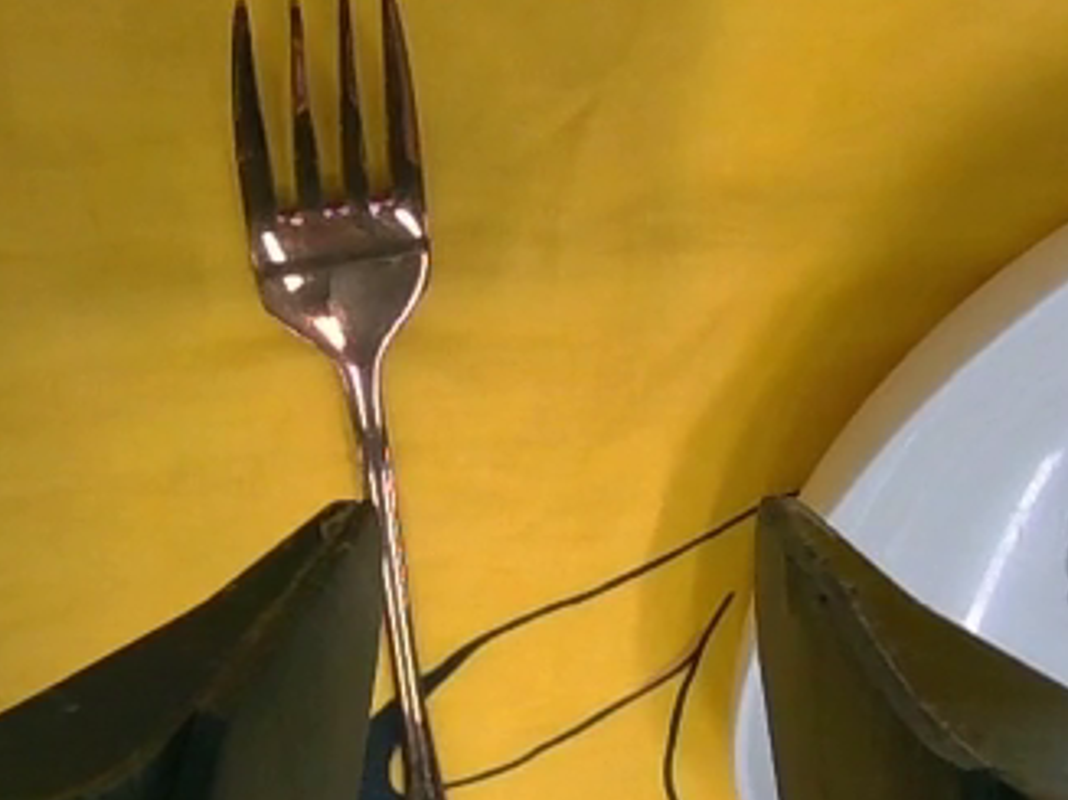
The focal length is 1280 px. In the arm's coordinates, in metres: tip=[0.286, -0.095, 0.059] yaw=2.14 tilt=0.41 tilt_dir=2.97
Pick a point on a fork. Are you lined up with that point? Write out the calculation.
Fork: at (338, 256)
Spot straight below the gripper: (481, 345)
Offset right in the picture ≈ -0.019 m
Offset up in the picture ≈ 0.018 m
Picture right, in the arm's axes = (cos(yaw), sin(yaw)) = (cos(2.14), sin(2.14)) = (-0.539, 0.842)
Picture up, in the arm's axes = (-sin(yaw), cos(yaw)) = (-0.842, -0.539)
Move = offset right × picture right + offset up × picture up = -0.019 × (-0.539, 0.842) + 0.018 × (-0.842, -0.539) = (-0.005, -0.026) m
Goal = tip + move = (0.286, -0.095) + (-0.005, -0.026) = (0.281, -0.121) m
Distance to move = √((-0.005)² + (-0.026)²) = 0.026 m
Lined up (within 0.02 m)? 0.026 ≥ 0.02, so no
